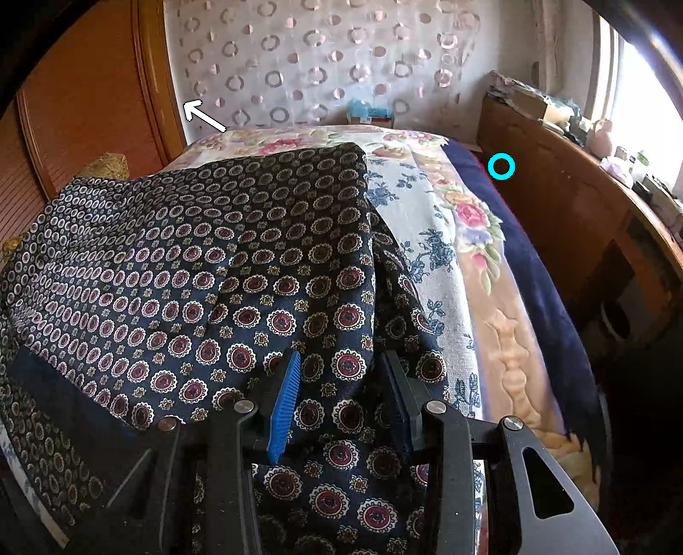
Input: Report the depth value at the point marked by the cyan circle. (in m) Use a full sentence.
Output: The camera depth at the point marked by the cyan circle is 1.33 meters.
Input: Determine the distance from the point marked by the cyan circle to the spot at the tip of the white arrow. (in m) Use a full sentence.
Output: The distance of the point marked by the cyan circle from the spot at the tip of the white arrow is about 2.42 meters.
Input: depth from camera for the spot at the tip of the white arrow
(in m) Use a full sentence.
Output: The estimated depth of the spot at the tip of the white arrow from the camera is 1.52 meters.
